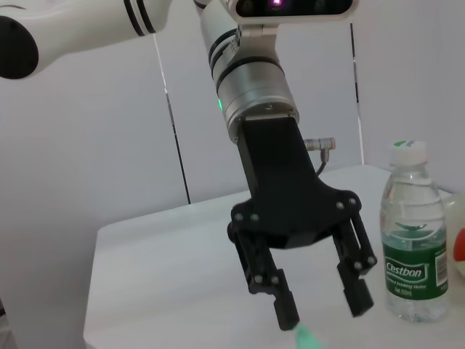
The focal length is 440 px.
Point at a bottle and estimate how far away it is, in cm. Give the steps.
Position in the image: (414, 254)
Endpoints: (410, 140), (416, 321)
Apparent size = sqrt((416 - 410)^2 + (321 - 140)^2) = 181 px
True size: about 17.8 cm
Depth = focal length * true size / apparent size = 440 * 17.8 / 181 = 43.3 cm
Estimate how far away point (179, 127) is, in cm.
90.5
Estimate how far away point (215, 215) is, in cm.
83.7
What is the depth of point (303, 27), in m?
0.898
